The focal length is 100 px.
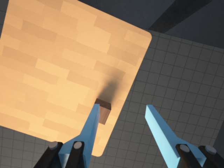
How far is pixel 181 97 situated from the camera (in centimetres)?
19.5

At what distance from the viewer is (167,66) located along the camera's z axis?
18.5 centimetres

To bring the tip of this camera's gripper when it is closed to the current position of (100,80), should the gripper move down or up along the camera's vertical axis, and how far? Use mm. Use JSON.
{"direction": "up", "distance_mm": 38}

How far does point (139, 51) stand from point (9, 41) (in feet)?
0.772

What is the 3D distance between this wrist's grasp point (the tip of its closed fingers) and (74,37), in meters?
0.154

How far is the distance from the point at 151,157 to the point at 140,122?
91mm

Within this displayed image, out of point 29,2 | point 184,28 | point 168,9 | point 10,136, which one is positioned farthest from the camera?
point 184,28

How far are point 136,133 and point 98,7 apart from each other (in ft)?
3.259

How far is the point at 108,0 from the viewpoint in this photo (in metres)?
0.813

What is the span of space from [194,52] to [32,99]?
0.327m

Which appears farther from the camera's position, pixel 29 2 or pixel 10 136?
pixel 10 136

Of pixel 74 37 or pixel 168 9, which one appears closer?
pixel 74 37

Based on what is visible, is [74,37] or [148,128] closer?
[74,37]

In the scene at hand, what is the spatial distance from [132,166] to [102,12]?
0.322 meters

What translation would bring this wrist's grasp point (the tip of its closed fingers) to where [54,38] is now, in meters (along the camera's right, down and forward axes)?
(-0.116, -0.114, 0.061)

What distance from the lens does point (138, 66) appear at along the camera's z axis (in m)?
0.183

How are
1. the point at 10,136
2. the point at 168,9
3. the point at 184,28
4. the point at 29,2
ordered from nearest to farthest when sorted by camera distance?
the point at 29,2 < the point at 10,136 < the point at 168,9 < the point at 184,28

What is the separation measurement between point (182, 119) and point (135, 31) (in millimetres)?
204

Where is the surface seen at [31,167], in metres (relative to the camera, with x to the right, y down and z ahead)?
(-0.177, 0.184, 0.209)

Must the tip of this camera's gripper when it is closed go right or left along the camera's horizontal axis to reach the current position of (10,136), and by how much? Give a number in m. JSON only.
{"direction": "left", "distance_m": 0.222}

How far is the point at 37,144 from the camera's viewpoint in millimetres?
202

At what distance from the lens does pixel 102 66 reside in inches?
7.14

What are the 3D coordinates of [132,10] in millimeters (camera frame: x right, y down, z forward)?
(178, -636, 830)

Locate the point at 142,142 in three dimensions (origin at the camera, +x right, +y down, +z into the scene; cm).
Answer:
(6.7, 12.8, 20.7)

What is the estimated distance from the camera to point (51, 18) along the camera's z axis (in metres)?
0.167

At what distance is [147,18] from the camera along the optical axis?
0.843 meters

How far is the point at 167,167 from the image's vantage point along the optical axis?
21.8 cm
